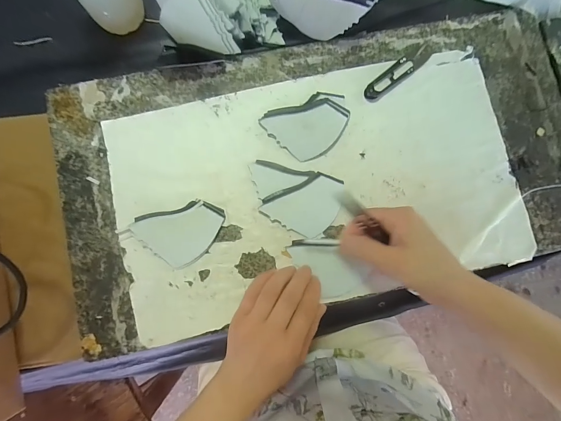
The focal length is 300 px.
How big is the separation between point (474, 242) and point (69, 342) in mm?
474

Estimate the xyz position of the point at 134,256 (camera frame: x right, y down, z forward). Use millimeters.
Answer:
(-156, 49, 316)

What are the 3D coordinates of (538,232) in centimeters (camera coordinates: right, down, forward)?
(30.1, 2.6, 34.4)

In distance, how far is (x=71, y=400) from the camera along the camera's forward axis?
1.727ft

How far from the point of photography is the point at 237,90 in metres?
0.34

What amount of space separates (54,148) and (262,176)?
9.03 inches

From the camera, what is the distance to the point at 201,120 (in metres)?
0.34

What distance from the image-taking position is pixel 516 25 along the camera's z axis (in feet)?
1.23

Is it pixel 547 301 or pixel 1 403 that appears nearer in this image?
pixel 1 403

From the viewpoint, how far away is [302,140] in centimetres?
33.4

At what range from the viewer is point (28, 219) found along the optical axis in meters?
0.34

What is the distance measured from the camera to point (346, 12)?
32.2cm

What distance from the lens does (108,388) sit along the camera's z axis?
53.4cm

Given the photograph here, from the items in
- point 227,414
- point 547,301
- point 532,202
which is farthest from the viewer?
point 547,301

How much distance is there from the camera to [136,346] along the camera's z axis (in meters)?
0.30

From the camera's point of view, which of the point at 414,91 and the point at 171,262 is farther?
the point at 414,91

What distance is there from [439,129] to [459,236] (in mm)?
130

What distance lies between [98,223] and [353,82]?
0.33 meters

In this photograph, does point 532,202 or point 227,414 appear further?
point 532,202

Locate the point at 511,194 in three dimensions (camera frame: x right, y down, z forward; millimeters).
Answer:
(272, -19, 348)

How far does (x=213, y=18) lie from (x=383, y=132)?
22.7 centimetres

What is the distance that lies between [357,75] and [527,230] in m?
0.27

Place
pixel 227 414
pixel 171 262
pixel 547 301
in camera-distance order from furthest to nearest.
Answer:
pixel 547 301 → pixel 171 262 → pixel 227 414
